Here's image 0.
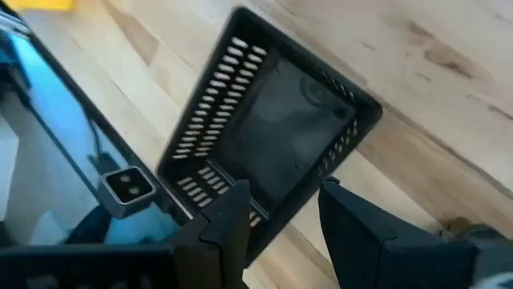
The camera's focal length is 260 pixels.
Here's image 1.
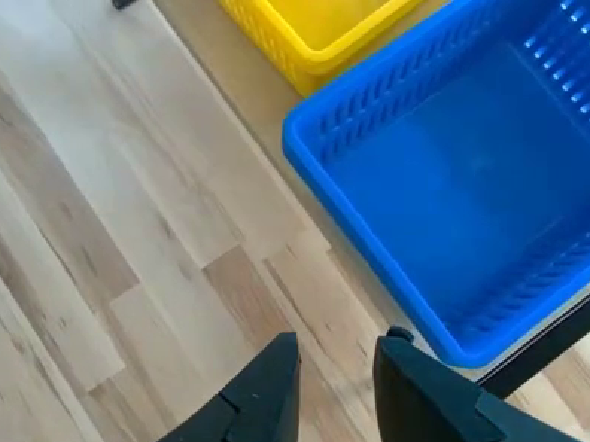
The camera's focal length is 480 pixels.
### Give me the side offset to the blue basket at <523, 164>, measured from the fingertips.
To line the gripper up with the blue basket at <523, 164>, it needs to move 4.2 in right.

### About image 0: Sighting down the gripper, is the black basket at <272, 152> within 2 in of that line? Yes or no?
Yes.

